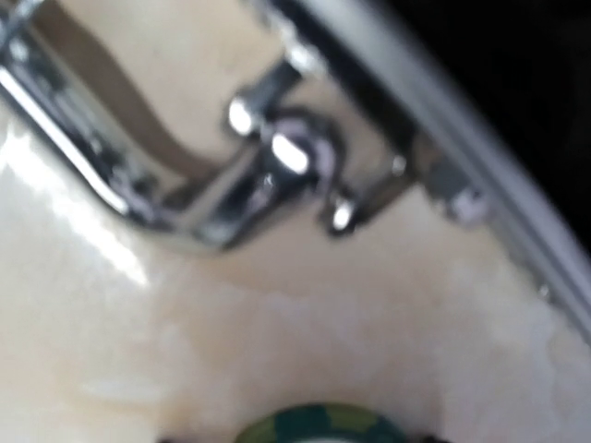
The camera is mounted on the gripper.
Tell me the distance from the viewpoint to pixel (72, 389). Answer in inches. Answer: I'd say 3.5 inches.
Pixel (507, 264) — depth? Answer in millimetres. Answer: About 79 millimetres from the camera.
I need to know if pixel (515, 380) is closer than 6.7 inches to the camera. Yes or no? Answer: Yes
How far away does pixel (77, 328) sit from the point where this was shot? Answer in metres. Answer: 0.084 metres.
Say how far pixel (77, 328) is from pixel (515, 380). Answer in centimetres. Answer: About 8.7 centimetres apart.
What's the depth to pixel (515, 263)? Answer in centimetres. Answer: The camera is 7.9 centimetres from pixel (515, 263).
